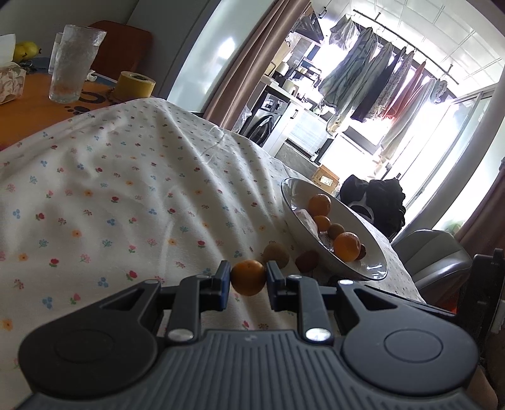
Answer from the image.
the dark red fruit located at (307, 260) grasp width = 28 mm
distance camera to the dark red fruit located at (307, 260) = 241 mm
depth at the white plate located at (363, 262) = 329 mm
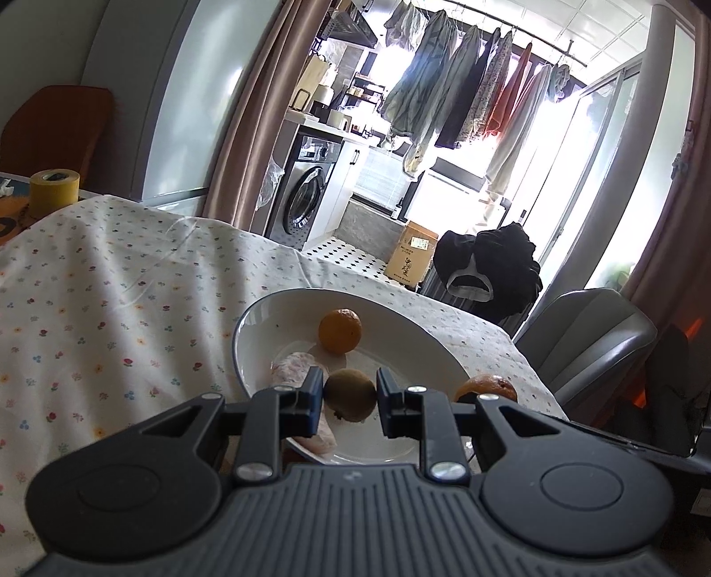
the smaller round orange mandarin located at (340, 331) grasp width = 41 mm
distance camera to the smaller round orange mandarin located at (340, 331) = 282 mm
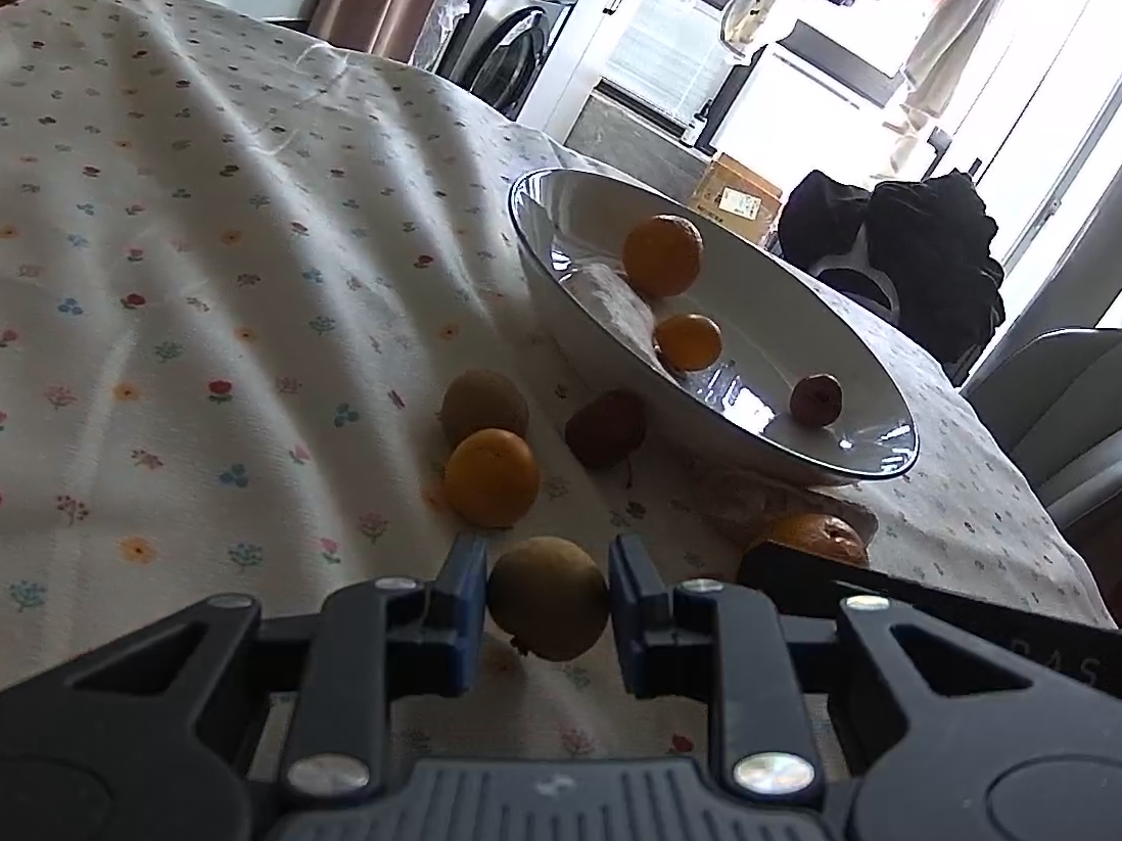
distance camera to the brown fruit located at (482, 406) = 213 mm
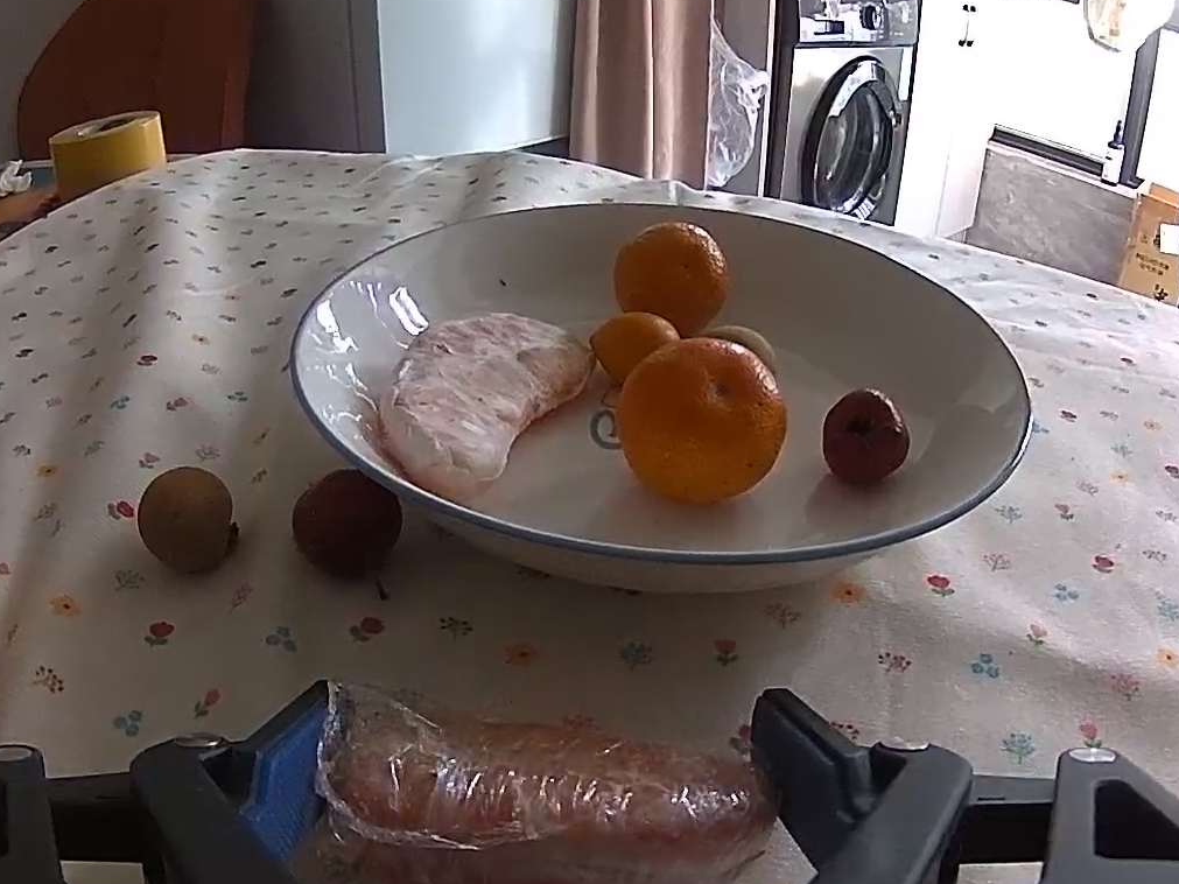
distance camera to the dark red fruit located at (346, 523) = 198 mm
